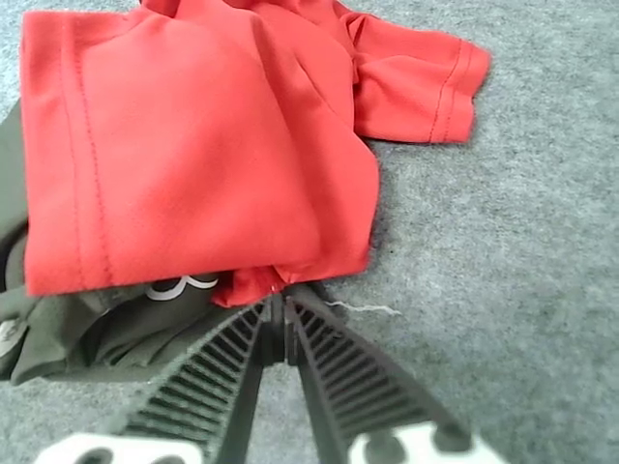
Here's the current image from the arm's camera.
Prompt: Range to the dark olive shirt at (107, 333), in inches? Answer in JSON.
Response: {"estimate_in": 6.6}

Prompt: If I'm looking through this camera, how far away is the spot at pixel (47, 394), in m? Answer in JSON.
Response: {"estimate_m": 0.187}

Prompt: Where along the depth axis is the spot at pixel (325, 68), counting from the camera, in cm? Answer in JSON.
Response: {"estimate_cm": 20.8}

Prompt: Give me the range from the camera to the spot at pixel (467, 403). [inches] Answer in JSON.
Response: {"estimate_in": 6.8}

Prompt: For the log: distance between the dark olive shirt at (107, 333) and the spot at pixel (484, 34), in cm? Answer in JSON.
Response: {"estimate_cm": 25.9}

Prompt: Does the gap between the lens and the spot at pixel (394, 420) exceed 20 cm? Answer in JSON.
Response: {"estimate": false}

